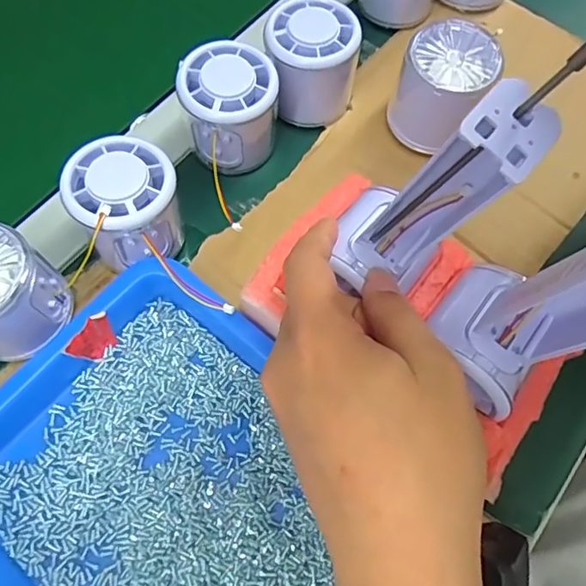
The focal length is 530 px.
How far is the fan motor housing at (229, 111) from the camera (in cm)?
32.3
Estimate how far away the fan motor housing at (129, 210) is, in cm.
29.4
